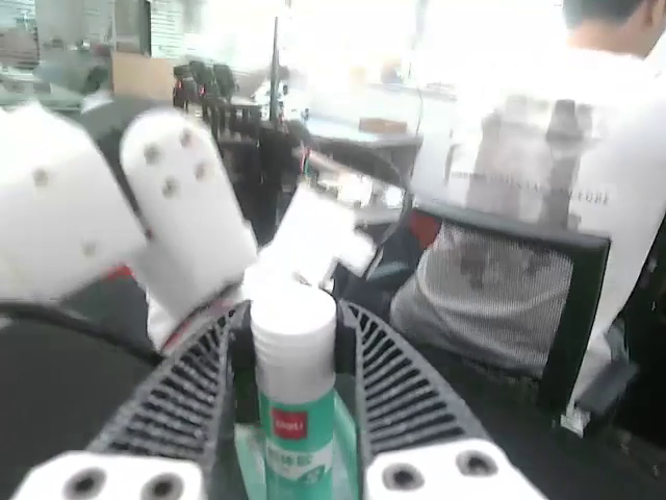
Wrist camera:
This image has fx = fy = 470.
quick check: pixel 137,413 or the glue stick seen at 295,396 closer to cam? pixel 137,413
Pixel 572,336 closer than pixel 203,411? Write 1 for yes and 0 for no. 0
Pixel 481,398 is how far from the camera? about 19.4 inches
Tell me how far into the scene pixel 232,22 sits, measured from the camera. about 92.4 inches
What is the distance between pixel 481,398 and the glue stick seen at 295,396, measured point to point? about 16.9 inches
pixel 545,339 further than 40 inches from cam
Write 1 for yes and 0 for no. 0
